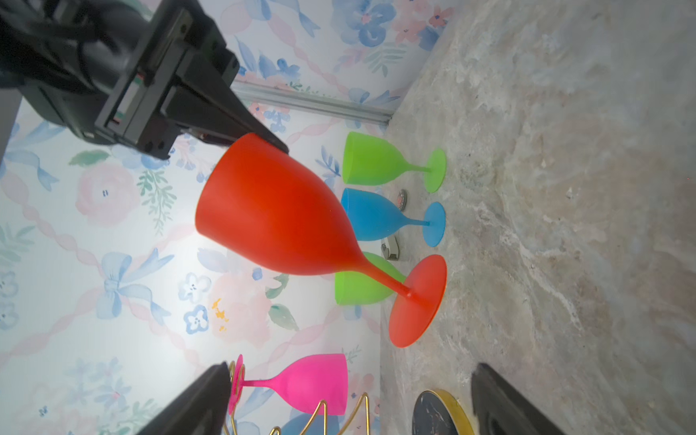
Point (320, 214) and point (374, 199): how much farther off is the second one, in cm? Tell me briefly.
Something like 24.3 cm.

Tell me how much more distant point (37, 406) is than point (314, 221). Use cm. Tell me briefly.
The gap is 37.2 cm.

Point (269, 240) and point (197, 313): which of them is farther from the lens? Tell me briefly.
Point (197, 313), by depth.

